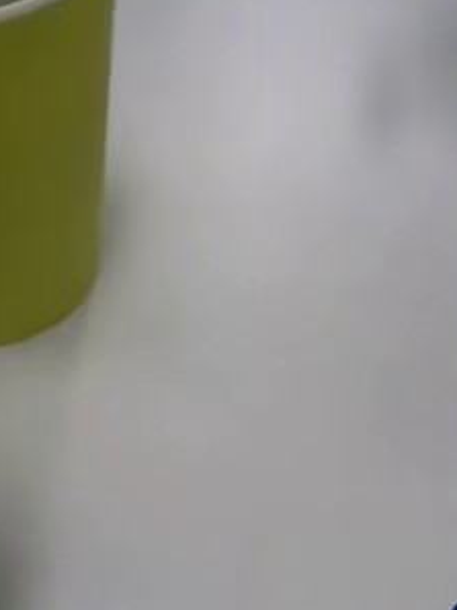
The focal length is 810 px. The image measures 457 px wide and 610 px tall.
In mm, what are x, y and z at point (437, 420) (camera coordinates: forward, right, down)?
(500, 127, 71)

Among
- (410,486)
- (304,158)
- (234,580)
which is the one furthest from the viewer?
(304,158)

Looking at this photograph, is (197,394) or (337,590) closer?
(337,590)

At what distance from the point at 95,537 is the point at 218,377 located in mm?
132

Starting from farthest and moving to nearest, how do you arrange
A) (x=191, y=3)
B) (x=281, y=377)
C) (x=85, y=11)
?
(x=191, y=3) > (x=281, y=377) > (x=85, y=11)

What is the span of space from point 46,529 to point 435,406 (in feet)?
0.814

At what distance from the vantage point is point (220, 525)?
439mm

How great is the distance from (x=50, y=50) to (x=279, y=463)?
25.4cm

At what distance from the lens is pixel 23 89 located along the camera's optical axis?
0.374 metres

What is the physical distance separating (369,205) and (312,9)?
27.3 cm

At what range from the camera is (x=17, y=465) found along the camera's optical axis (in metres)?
0.454

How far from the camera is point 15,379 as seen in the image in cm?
49.5

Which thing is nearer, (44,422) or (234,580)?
(234,580)

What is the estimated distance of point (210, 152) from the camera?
0.656 m

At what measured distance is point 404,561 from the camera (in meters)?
0.434

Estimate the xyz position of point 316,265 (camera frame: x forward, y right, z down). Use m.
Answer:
(0.582, 0.061, -0.027)

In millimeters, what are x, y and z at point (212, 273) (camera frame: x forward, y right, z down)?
(569, -12, -21)

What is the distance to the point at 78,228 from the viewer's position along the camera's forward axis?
0.486 metres

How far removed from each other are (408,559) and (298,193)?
0.300m

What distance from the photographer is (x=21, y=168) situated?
40.9cm

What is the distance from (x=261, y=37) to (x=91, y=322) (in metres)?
0.368

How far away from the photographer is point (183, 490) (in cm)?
45.2
